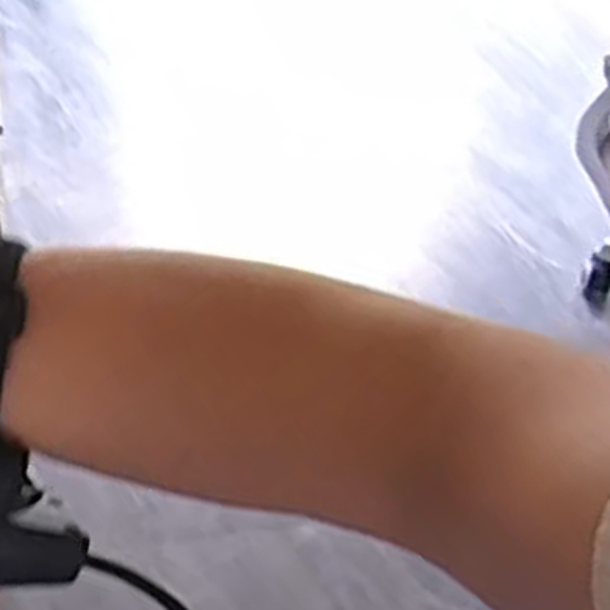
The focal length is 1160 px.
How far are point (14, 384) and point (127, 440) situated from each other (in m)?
0.034

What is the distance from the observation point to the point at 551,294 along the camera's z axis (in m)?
1.728

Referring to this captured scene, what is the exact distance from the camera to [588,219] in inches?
72.69

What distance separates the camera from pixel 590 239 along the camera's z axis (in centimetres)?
183.6

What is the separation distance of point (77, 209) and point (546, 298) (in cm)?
69.9

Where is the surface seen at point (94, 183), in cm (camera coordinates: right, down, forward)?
(-32.7, -18.9, 178.3)

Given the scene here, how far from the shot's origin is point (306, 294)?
0.304m

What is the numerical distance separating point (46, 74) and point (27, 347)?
1.711 meters

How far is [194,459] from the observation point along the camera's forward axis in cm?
31.6

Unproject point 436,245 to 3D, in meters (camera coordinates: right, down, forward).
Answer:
(0.192, -0.088, 1.746)

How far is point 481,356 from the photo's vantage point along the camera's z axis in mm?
293

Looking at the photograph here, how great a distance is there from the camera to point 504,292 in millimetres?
1670

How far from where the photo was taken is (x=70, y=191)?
1.752 metres

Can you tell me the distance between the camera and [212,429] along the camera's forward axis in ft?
1.022

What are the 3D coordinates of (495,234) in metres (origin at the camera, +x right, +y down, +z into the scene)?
(0.288, -0.108, 1.816)
